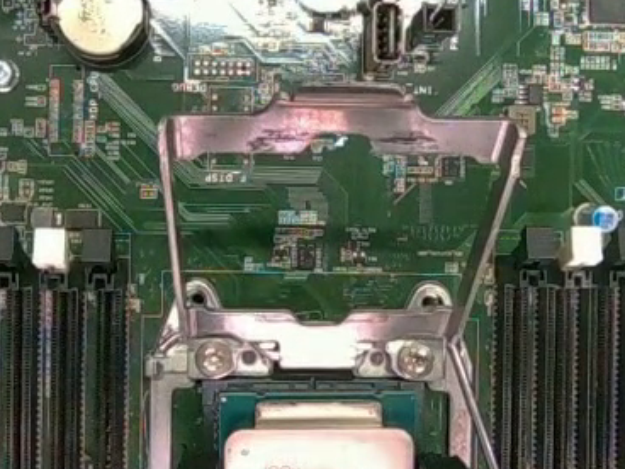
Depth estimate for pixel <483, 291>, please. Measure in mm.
The camera is 167 mm from pixel <483, 291>.

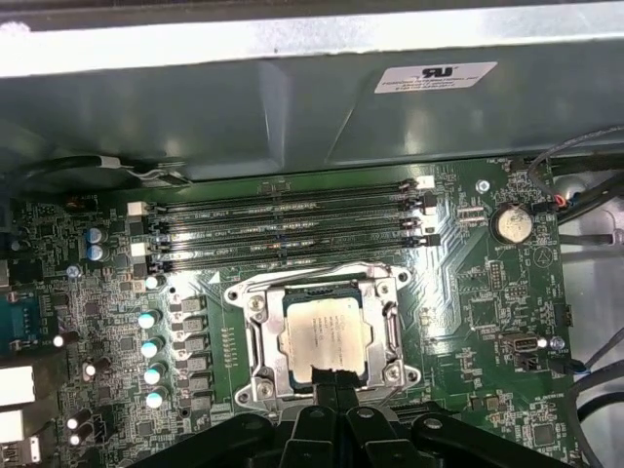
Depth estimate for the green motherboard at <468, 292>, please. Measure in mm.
The camera is 223 mm from the green motherboard at <468, 292>.

